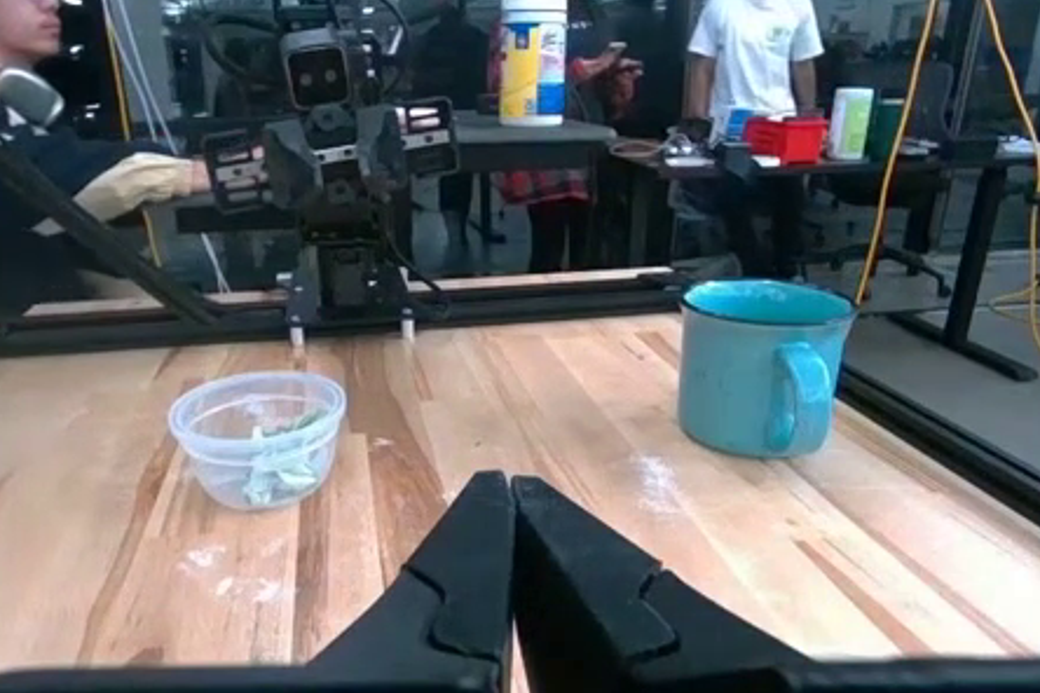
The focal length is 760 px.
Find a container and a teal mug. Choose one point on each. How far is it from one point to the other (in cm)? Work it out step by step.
Container: pixel (258, 406), depth ≈ 51.3 cm
Teal mug: pixel (764, 326), depth ≈ 45.9 cm
Difference in the image plane ≈ 32.3 cm
Depth difference = 51.3 - 45.9 = 5.4 cm
Total distance = √(difference in the image plane² + depth difference²) = √(32.3² + 5.4²) = 32.7 cm
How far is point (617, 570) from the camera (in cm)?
7.5
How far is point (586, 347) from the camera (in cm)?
70.1
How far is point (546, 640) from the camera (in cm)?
8.1
